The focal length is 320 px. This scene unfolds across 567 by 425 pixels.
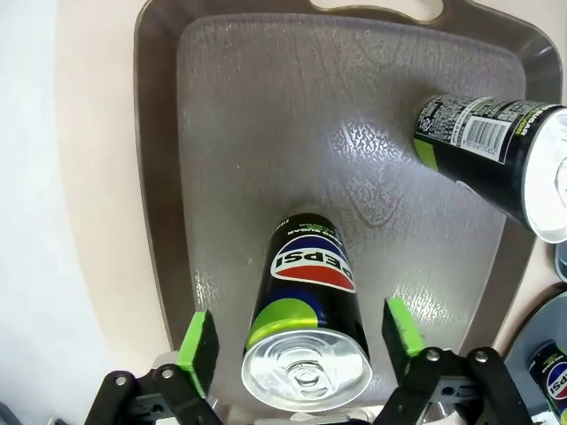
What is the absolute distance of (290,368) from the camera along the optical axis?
0.107 m

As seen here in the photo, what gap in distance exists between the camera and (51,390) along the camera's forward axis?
14.17 inches

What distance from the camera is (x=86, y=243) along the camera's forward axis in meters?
0.236

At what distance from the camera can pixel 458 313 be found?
0.812 ft

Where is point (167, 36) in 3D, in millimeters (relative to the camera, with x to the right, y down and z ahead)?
(-71, -111, 169)

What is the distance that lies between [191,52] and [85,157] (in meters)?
0.113

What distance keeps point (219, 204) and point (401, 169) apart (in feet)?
0.410

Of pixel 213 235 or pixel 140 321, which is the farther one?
pixel 140 321

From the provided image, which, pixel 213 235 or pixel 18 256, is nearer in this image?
pixel 213 235

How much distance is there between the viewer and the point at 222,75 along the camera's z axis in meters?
0.184

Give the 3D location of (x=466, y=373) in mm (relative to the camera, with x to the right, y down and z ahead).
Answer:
(59, 51, 84)

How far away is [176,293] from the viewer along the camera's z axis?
0.232 m

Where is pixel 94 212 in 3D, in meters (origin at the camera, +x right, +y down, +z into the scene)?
(-0.150, -0.004, 0.225)

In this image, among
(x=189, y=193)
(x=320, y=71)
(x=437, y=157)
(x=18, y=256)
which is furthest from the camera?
(x=18, y=256)

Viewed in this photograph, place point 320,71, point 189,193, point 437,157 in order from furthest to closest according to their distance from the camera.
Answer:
point 189,193, point 320,71, point 437,157

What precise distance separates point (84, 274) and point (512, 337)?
432mm

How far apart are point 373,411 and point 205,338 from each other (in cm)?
27.1

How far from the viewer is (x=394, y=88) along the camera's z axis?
7.19 inches

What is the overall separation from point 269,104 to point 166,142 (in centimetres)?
7.0

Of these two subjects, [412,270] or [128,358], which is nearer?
[412,270]

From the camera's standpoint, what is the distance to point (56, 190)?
8.68 inches

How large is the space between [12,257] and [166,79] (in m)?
0.262

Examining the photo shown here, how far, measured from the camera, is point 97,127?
0.200m
